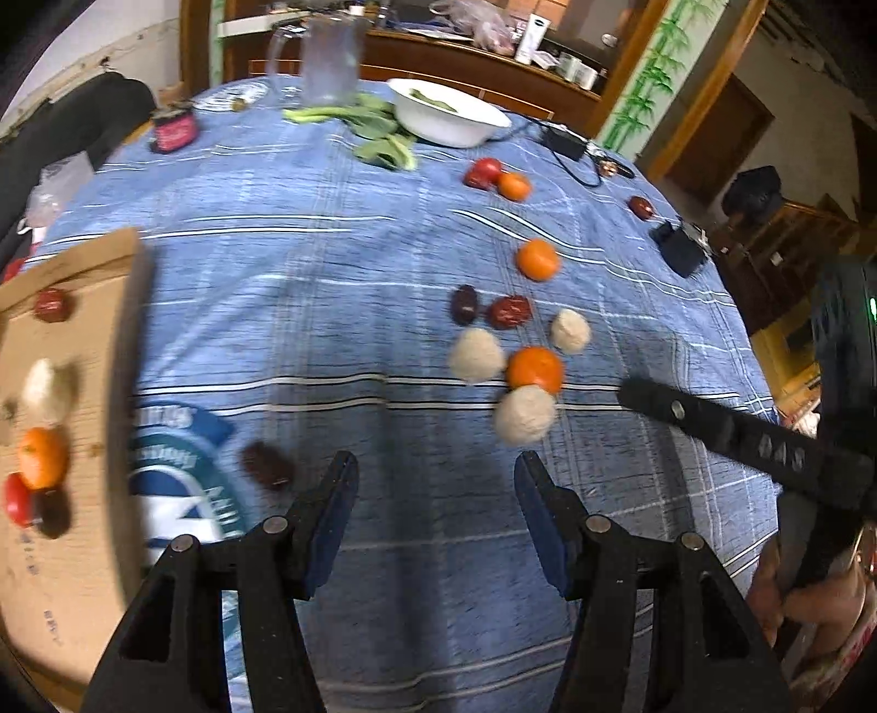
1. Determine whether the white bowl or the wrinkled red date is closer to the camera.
wrinkled red date
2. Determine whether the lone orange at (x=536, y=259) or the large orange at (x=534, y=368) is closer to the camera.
large orange
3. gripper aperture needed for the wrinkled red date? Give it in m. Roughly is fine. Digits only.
0.02
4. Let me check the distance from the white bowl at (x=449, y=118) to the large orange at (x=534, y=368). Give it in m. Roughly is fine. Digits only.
0.28
